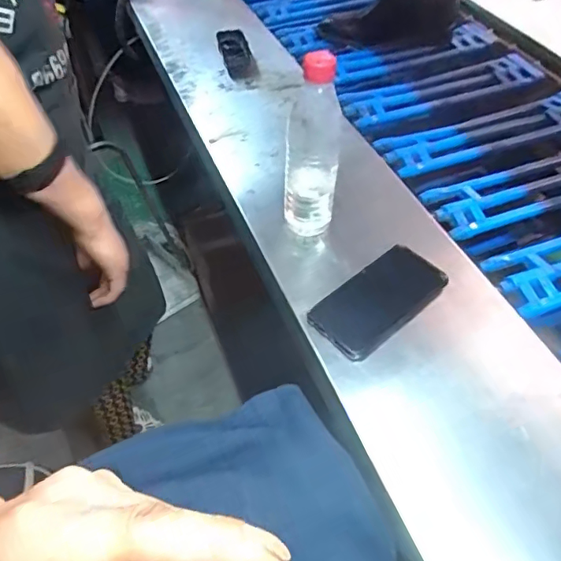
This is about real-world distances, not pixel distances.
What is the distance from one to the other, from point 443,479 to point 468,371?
0.391 feet

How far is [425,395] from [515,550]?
0.148 metres

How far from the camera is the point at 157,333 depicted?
1583 millimetres

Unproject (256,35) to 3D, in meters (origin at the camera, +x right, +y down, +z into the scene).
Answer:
(-0.048, -0.488, 1.032)

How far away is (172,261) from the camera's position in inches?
67.93

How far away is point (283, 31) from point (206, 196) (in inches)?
32.86

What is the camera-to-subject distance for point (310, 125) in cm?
56.1

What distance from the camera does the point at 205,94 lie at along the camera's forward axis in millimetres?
941

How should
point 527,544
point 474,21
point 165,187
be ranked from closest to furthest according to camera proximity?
point 527,544 < point 474,21 < point 165,187

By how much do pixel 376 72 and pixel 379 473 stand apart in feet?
2.724

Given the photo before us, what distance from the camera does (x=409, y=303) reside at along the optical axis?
23.83 inches

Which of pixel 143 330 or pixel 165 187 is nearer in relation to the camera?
pixel 143 330

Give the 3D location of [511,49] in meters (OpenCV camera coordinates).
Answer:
(0.486, -0.488, 1.119)

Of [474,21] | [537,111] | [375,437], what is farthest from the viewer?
[474,21]

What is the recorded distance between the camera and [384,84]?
1039 mm

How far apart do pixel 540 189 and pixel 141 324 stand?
2.497 ft

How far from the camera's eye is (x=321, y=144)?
0.584 metres

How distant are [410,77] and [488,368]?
2.326 feet

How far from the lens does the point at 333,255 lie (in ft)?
2.189

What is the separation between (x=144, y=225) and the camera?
68.68 inches

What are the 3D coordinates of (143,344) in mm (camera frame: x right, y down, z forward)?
(-334, 157, 1263)

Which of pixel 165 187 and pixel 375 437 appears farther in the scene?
pixel 165 187

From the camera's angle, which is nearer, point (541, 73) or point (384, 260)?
point (384, 260)
